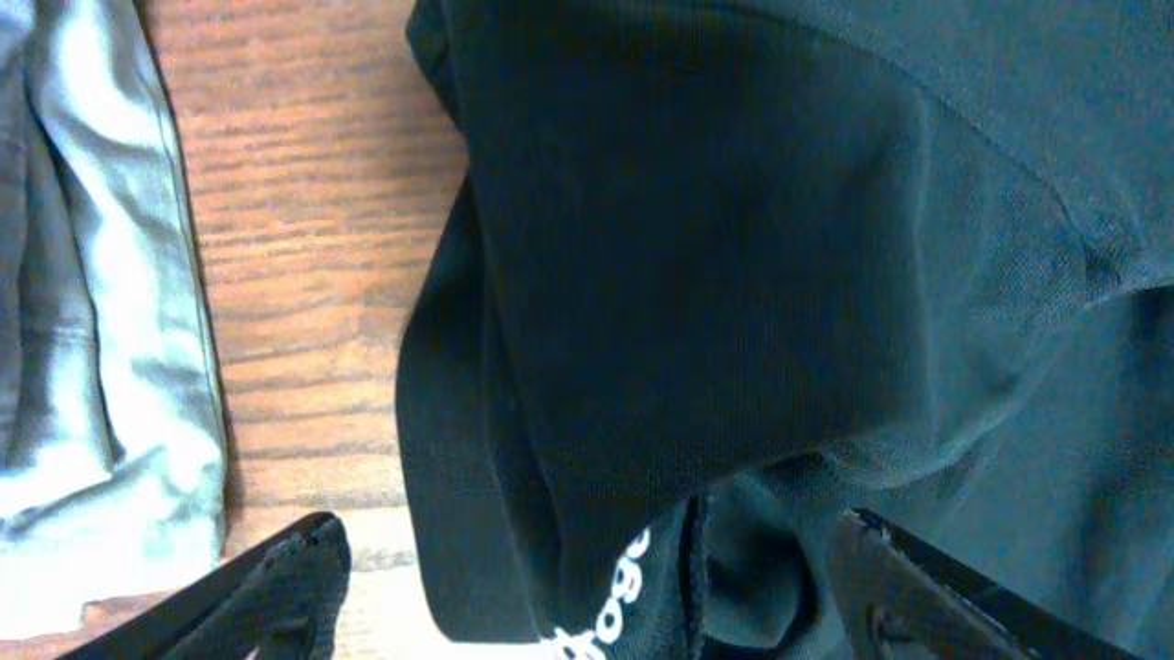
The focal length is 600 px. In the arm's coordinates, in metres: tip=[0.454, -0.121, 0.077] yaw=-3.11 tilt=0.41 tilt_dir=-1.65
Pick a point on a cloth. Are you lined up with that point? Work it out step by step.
Cloth: pixel (112, 420)
Spot straight below the gripper: (574, 429)
Offset right in the picture ≈ -0.126 m
Offset up in the picture ≈ 0.005 m
Picture right, in the arm's axes = (cos(yaw), sin(yaw)) = (cos(-3.11), sin(-3.11)) = (-1.000, -0.032)
Picture up, in the arm's axes = (-sin(yaw), cos(yaw)) = (0.032, -1.000)
Move = offset right * picture right + offset up * picture up = -0.126 * (-1.000, -0.032) + 0.005 * (0.032, -1.000) = (0.126, -0.001) m
Goal = tip + move = (0.454, -0.121) + (0.126, -0.001) = (0.580, -0.122) m
Length of the move = sqrt(0.126^2 + (-0.001)^2) = 0.126 m
Lined up (within 0.02 m)? 0.126 >= 0.02, so no
